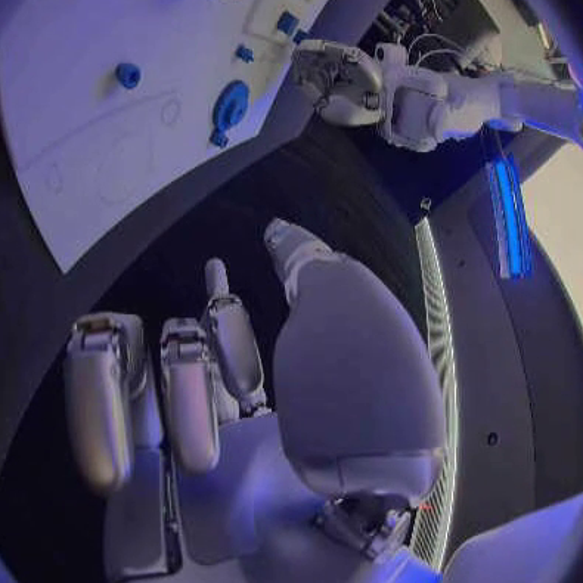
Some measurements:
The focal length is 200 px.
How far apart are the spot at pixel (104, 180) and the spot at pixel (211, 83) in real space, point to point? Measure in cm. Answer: approx 13.9 cm
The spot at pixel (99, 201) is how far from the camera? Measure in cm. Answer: That's 12.2 cm.
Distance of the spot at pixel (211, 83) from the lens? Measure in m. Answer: Around 0.163 m.
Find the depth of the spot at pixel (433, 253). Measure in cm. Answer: Approximately 195.6 cm.
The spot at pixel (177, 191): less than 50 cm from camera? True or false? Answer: true
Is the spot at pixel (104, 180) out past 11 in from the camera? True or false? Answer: false
